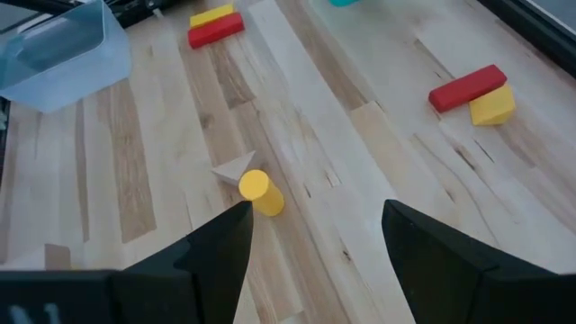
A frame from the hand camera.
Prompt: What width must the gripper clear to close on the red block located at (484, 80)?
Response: ~2.8 cm

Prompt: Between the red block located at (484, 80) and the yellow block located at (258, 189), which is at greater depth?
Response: the red block

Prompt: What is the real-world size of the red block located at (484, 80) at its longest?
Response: ~7.9 cm

